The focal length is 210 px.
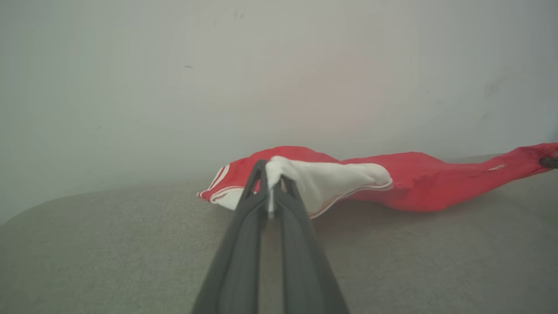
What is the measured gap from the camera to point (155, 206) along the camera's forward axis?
12.03 inches

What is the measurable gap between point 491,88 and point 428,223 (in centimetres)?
59.4

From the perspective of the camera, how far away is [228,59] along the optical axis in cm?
43.0

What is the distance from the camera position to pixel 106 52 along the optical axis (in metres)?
0.386

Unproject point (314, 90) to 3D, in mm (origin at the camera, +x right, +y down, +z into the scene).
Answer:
(83, -139, 494)

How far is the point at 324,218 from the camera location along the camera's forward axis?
0.912ft

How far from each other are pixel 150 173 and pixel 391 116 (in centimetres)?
63.8

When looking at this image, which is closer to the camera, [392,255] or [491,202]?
[392,255]

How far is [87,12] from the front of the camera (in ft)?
1.155

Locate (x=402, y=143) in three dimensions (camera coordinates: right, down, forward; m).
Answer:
(0.362, -0.018, 0.620)

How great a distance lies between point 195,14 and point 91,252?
1.327ft

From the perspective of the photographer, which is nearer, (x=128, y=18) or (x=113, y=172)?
(x=128, y=18)

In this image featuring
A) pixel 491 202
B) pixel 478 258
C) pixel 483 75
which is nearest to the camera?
pixel 478 258

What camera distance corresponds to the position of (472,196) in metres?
0.287

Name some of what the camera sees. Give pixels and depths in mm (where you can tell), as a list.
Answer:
- pale wall (261, 65): 448 mm
- white sleeve (322, 181)
- garment (414, 183)

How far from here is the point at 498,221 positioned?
0.889 ft

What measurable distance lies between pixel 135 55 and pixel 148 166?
0.825 ft

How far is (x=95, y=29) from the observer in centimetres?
36.7
